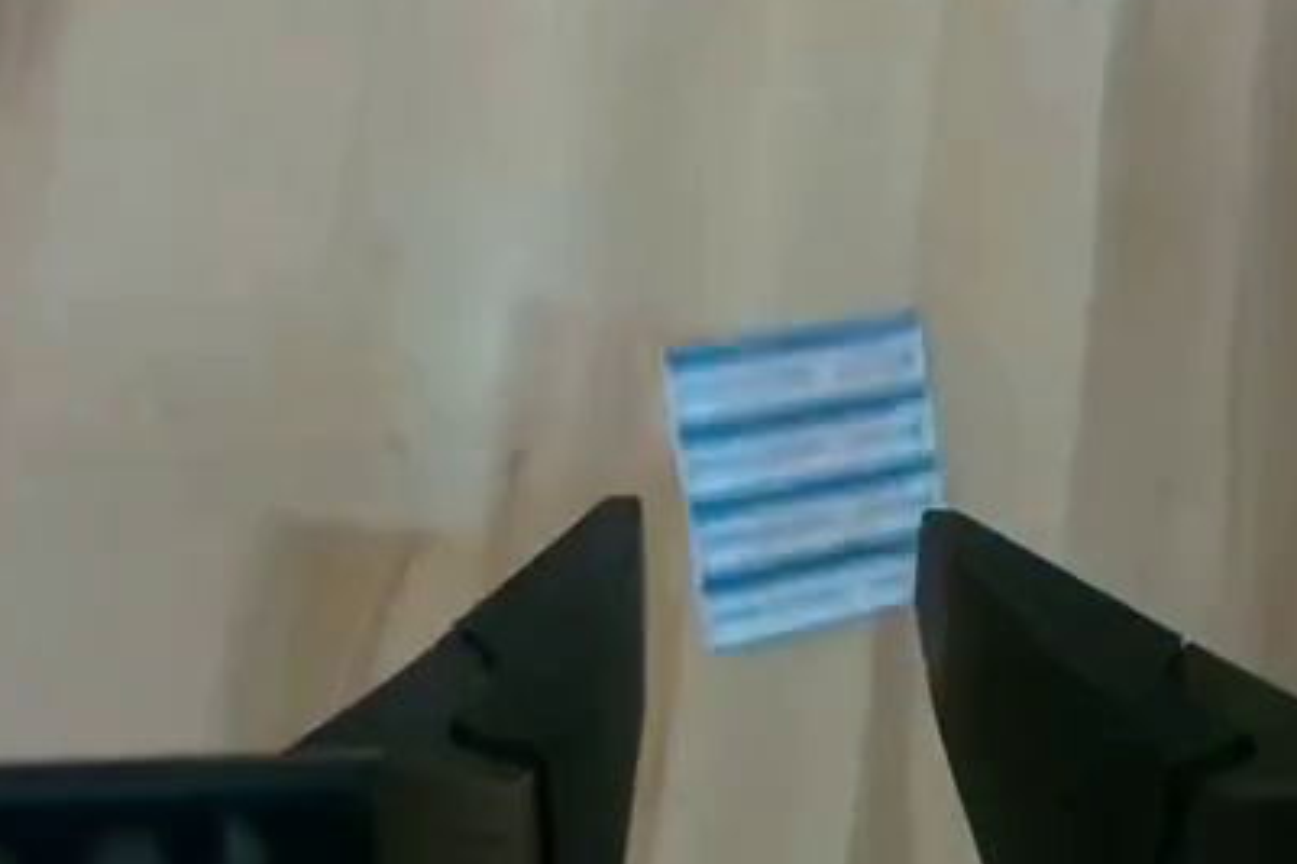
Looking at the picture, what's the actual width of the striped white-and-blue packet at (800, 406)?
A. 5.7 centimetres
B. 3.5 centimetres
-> A. 5.7 centimetres
